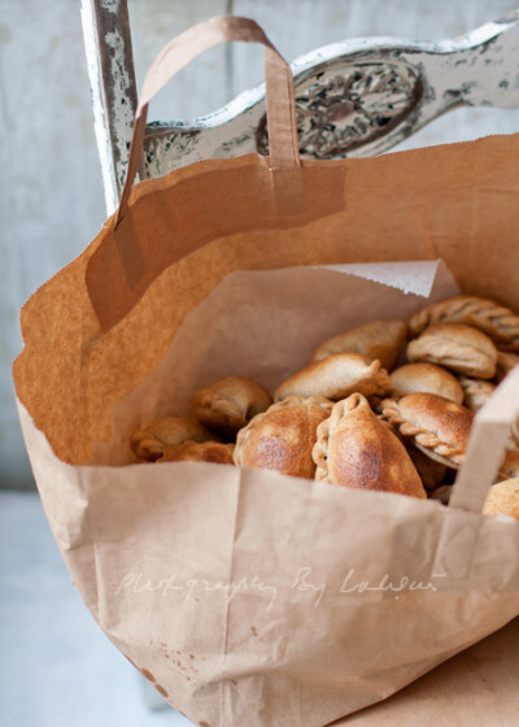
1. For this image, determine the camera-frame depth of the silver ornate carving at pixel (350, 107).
0.923 meters.
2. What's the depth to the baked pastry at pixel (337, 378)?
0.870 meters.
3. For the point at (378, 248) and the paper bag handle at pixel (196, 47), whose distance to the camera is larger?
The point at (378, 248).
